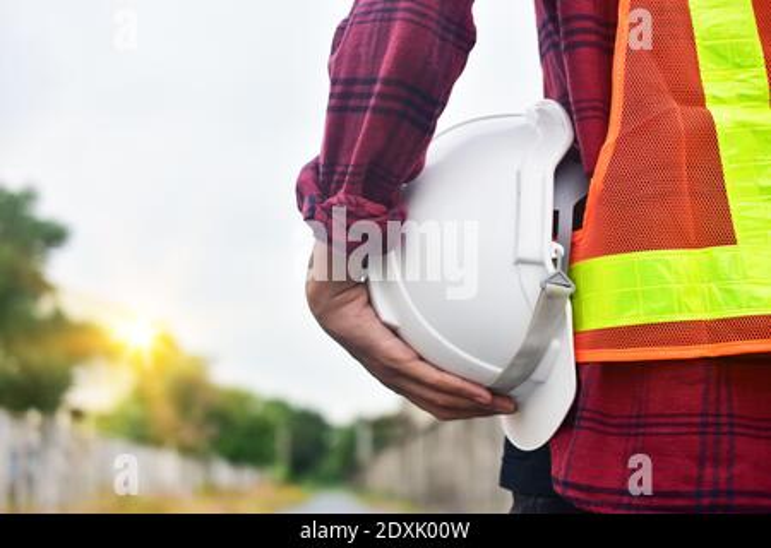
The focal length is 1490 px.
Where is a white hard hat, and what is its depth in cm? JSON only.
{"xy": [496, 259], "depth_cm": 120.2}
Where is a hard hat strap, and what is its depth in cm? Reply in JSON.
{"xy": [538, 331], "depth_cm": 119.2}
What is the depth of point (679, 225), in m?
1.112
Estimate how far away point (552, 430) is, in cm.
120.8
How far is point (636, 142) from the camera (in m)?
1.127
